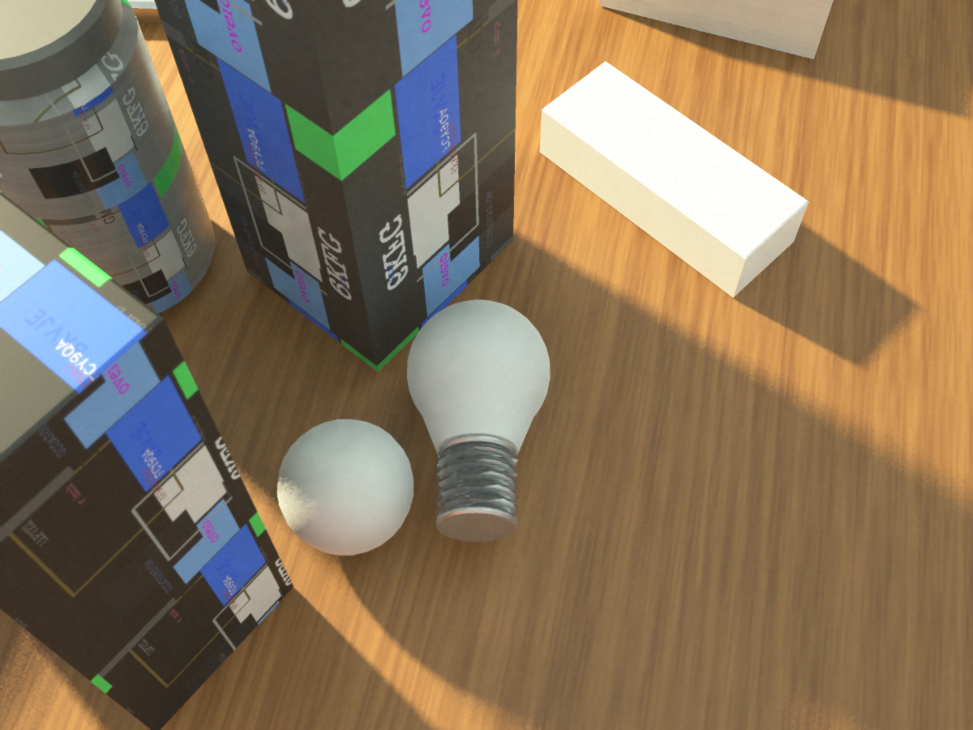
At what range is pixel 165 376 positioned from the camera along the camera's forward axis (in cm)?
22.7

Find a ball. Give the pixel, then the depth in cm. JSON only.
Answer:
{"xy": [345, 487], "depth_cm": 32.6}

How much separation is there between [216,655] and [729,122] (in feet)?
0.943

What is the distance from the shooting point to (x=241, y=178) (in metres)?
0.352

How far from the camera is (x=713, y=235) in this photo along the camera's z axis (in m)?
0.392

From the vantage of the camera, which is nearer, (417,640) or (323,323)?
(417,640)

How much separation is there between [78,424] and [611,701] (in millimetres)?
192

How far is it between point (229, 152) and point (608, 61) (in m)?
0.194

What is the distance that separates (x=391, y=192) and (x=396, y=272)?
0.038 metres

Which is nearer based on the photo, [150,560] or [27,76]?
[150,560]

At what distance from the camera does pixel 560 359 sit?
39.5cm

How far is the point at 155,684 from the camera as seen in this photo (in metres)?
0.309

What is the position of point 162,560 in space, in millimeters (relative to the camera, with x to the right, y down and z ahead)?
(-80, 48, 271)

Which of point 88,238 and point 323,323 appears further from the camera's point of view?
point 323,323

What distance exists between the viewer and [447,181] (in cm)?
35.1

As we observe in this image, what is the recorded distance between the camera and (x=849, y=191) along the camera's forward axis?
17.04 inches

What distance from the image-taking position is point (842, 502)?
36.6 cm

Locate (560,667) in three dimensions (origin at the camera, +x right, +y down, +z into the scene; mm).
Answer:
(23, 94, 339)

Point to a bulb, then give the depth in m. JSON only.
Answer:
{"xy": [477, 410], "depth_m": 0.341}
